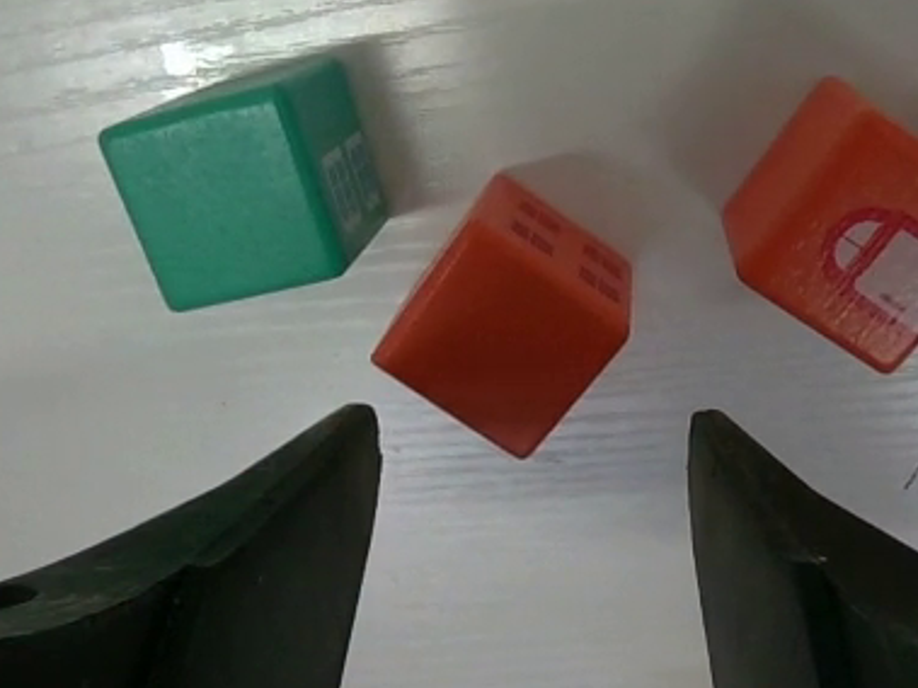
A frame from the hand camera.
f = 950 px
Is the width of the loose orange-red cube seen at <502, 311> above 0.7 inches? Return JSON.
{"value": true}
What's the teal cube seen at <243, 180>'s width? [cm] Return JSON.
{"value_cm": 4}
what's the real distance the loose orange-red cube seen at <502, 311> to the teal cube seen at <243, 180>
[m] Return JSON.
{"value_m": 0.04}
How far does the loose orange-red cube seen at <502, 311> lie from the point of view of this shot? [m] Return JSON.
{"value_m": 0.14}
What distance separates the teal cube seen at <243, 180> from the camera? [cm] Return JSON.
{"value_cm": 14}
